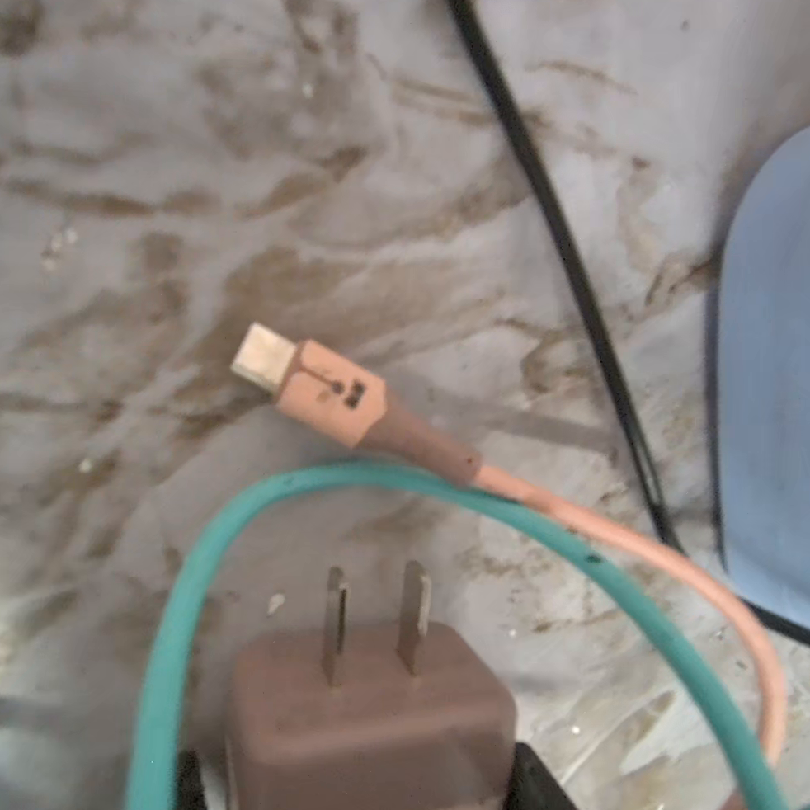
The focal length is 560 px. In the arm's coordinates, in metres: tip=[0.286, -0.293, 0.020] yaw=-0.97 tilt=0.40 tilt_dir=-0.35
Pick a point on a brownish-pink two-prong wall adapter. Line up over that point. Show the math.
Brownish-pink two-prong wall adapter: at (369, 746)
Spot straight below the gripper: (343, 779)
Gap right in the image: about -0.002 m
Gap up in the image: about 0.018 m
Image right, in the arm's axes = (cos(yaw), sin(yaw)) = (cos(-0.97), sin(-0.97)) = (0.565, -0.825)
Image up, in the arm's axes = (-sin(yaw), cos(yaw)) = (0.825, 0.565)
Move = gap right * image right + gap up * image up = -0.002 * (0.565, -0.825) + 0.018 * (0.825, 0.565) = (0.014, 0.012) m
Target = tip + move = (0.286, -0.293) + (0.014, 0.012) = (0.300, -0.281) m
Distance to move = sqrt(0.014^2 + 0.012^2) = 0.018 m
Lined up before the move (within 0.02 m)? 0.018 < 0.02, so yes
